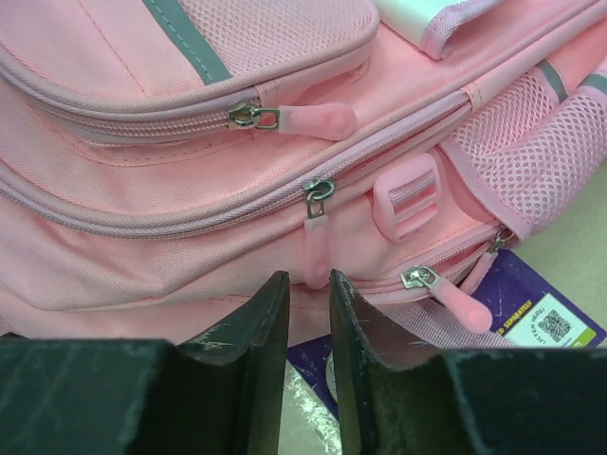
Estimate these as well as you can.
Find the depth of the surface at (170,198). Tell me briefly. 13.3 cm or so.
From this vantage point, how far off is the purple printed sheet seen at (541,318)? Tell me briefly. Close to 19.6 cm.
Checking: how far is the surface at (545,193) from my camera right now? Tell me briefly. The depth is 16.7 cm.
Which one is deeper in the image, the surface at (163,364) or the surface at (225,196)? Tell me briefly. The surface at (225,196) is further away.
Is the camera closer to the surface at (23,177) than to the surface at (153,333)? yep
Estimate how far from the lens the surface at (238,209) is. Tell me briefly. 13.2 cm from the camera.
